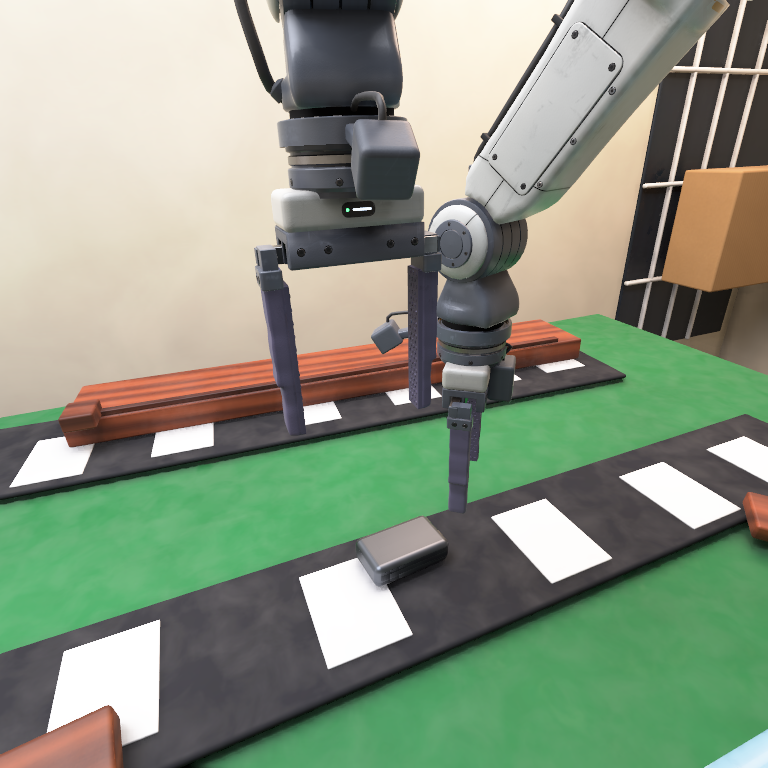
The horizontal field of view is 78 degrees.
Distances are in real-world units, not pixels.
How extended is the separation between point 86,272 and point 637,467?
1.29 metres

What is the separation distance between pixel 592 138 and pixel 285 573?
52.4 cm

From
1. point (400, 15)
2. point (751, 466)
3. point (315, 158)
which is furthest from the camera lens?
point (400, 15)

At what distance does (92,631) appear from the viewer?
499 millimetres

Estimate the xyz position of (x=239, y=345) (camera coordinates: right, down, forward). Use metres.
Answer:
(-0.428, -0.114, 1.402)

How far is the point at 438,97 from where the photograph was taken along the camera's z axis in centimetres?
132.7

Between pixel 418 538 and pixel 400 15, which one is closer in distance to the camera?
pixel 418 538

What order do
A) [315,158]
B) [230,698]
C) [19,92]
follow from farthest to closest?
[19,92], [230,698], [315,158]

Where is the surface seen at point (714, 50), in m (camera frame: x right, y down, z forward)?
(1.101, -1.111, 1.576)

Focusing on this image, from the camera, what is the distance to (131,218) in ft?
3.86

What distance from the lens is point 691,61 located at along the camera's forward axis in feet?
5.12

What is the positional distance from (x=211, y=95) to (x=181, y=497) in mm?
967

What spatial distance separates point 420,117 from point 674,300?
1331mm

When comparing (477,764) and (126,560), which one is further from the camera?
(126,560)

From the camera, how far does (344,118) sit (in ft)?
0.73

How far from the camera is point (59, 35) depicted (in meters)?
1.00

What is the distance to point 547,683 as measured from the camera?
17.76 inches

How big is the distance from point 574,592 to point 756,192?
1613 millimetres

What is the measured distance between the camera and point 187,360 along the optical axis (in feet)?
4.48

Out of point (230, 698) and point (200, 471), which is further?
point (200, 471)

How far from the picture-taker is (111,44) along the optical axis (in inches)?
40.78

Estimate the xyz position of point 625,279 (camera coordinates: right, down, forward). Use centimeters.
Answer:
(93.8, -40.6, 183.7)

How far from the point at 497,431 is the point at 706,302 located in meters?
1.75
